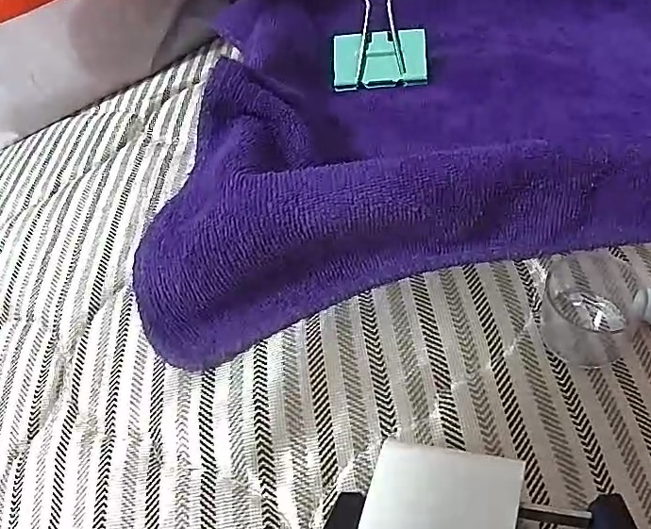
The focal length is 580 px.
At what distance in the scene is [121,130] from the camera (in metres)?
0.288

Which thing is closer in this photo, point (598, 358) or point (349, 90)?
point (598, 358)

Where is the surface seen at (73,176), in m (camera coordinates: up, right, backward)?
(0.046, -0.126, -0.266)

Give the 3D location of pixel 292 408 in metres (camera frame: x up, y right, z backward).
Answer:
(-0.036, -0.009, -0.146)

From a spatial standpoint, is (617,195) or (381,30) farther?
(381,30)

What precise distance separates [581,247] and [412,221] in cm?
5.6

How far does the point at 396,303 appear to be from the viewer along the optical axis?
16.5cm

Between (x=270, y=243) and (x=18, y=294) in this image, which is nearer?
(x=270, y=243)

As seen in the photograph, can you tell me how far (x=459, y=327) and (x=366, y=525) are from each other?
7.2cm

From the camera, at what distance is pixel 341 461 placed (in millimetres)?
132

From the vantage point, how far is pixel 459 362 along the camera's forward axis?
14.6 cm

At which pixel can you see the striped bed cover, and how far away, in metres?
(112, 462), 0.146 metres

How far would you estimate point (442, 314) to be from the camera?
0.158m

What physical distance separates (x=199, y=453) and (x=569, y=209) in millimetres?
121

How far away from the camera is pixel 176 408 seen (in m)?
0.154

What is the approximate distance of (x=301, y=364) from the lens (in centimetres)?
15.6

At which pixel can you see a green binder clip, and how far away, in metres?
[381,57], 0.249 metres

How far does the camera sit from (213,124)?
183mm

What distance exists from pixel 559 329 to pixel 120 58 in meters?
0.281
